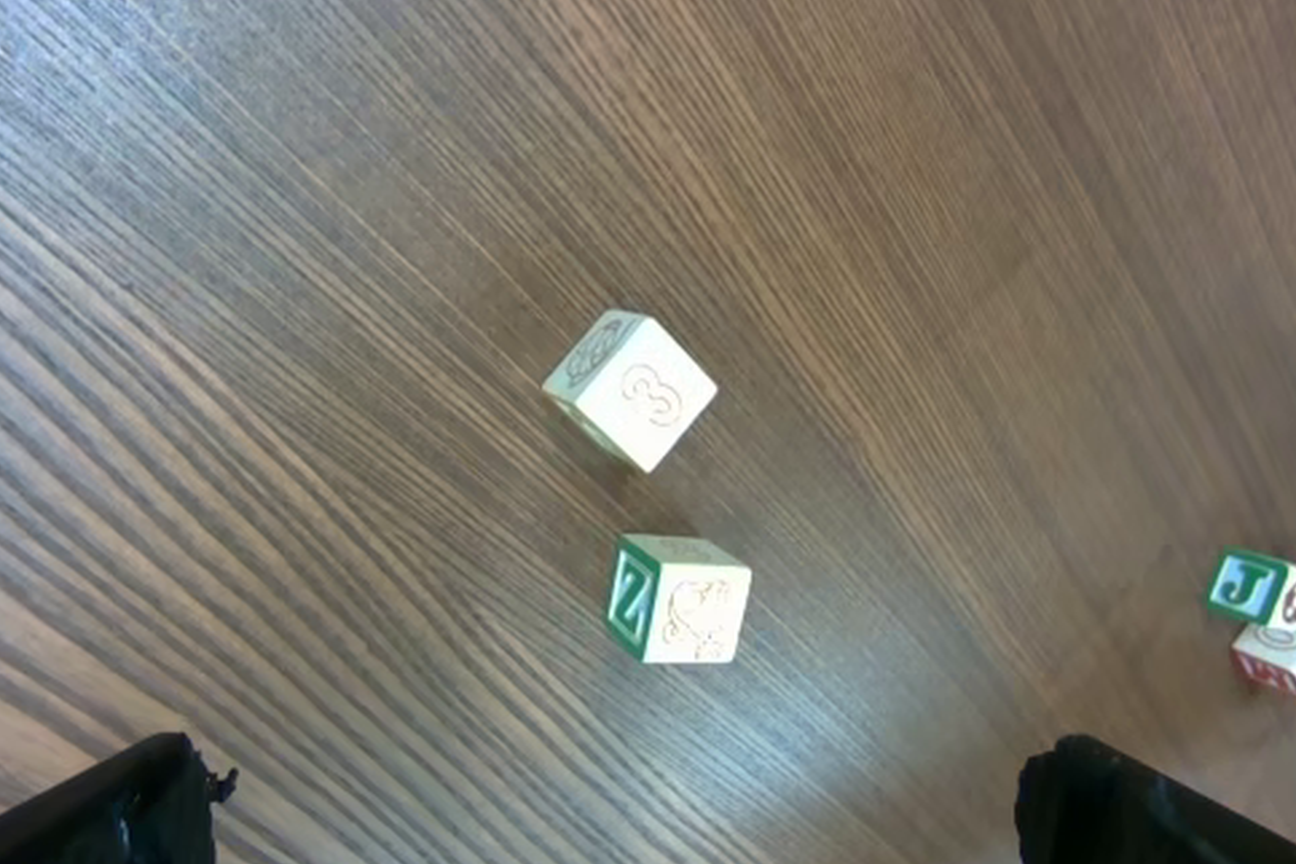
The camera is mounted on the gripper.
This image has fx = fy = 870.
**Question:** What would you say the width of the cat cube at pixel <631, 387> is, in inches?
**Answer:** Around 1.4 in across.

**Question:** depth from camera for the cat cube at pixel <631, 387>
Give it in inches.
**Answer:** Close to 8.8 in.

